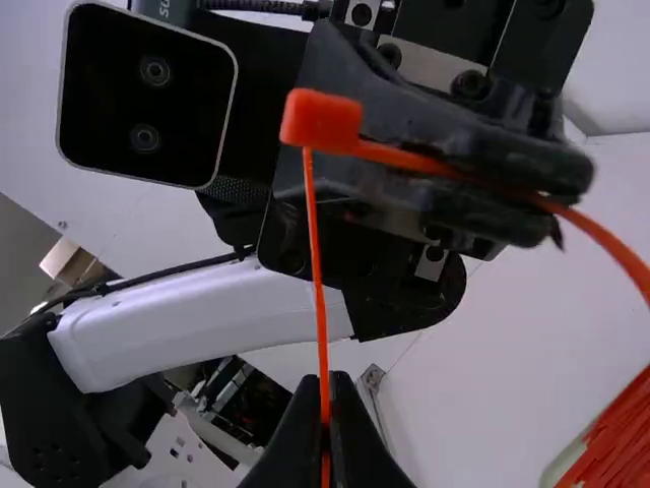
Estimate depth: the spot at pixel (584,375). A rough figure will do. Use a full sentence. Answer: The z-distance from the camera to the spot at pixel (584,375) is 46 centimetres.
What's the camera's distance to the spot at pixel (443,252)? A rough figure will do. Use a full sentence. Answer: The spot at pixel (443,252) is at a depth of 14 centimetres.
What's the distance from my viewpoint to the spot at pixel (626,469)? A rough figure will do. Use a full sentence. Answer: The camera sees the spot at pixel (626,469) at a depth of 36 centimetres.
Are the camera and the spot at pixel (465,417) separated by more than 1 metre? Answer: nope
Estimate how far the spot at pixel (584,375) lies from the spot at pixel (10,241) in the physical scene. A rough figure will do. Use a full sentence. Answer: A string stretched from the spot at pixel (10,241) to the spot at pixel (584,375) would measure 370 centimetres.
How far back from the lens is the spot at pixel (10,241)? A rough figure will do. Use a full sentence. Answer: The distance from the camera to the spot at pixel (10,241) is 299 centimetres.
